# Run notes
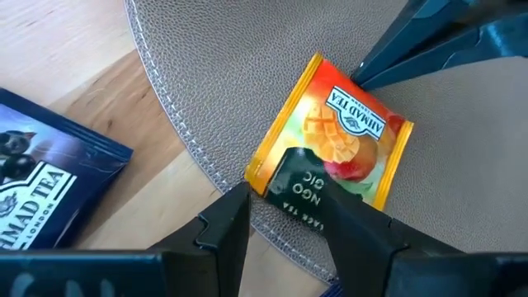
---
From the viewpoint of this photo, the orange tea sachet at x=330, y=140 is 4.9 in away.
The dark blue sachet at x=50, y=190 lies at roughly 3.4 in from the camera.
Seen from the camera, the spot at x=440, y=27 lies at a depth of 4.6 in.
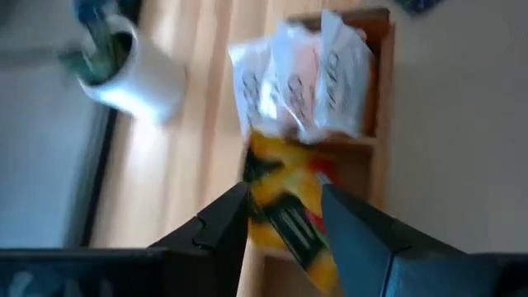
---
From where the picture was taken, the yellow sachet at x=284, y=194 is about 6.2 in away.
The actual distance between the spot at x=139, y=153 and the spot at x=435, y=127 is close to 11.2 in.
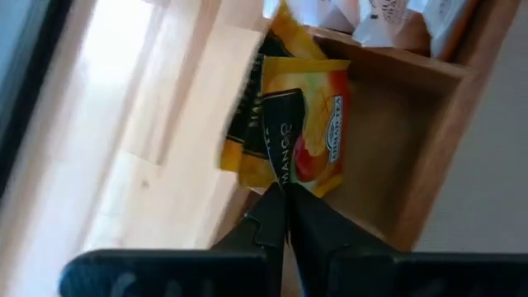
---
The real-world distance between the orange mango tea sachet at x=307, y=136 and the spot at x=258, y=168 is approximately 0.9 in.
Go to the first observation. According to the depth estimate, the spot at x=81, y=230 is 3.6 in from the camera.
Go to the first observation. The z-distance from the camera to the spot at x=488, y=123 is 7.2 in.
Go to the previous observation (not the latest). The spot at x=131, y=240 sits 10.9 in from the camera.
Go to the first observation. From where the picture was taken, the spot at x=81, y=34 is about 4.1 in away.
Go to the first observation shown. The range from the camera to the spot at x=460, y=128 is 6.8 in.
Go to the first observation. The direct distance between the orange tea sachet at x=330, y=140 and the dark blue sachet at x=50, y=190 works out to 4.3 in.
